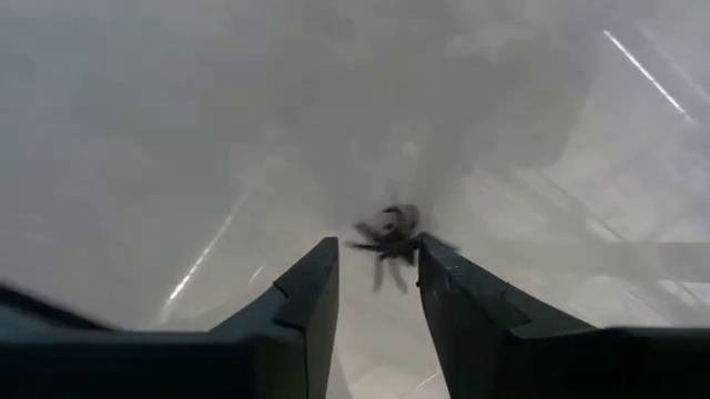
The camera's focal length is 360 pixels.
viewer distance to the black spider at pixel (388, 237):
11.9 cm
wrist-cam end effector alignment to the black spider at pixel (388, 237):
0.1 cm to the right; 0.2 cm up
